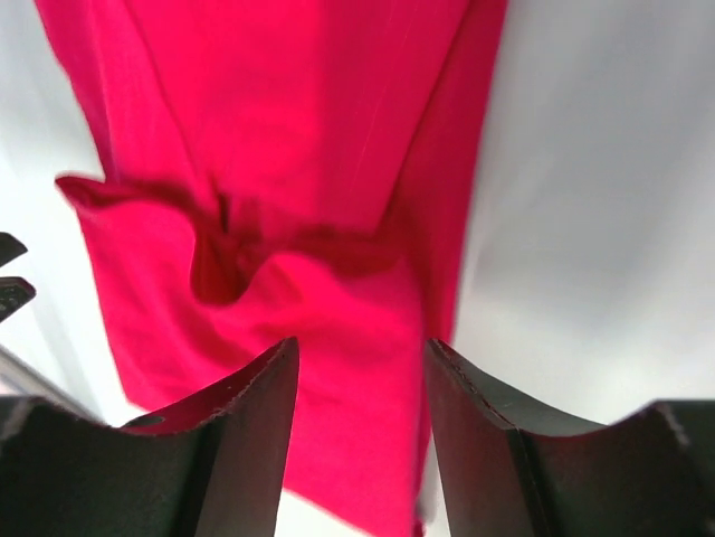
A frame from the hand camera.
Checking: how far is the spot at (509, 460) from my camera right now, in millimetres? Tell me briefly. Estimated at 66 millimetres.
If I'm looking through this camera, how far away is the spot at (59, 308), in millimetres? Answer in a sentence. I'd say 448 millimetres.
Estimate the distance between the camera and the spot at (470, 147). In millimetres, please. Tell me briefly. Roughly 149 millimetres from the viewpoint.
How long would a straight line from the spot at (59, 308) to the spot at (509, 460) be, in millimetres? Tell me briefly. Close to 506 millimetres.
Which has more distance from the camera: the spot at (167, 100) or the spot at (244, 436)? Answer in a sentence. The spot at (167, 100) is deeper.
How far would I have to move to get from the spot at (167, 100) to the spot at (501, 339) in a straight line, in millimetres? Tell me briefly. Best guess: 187 millimetres.
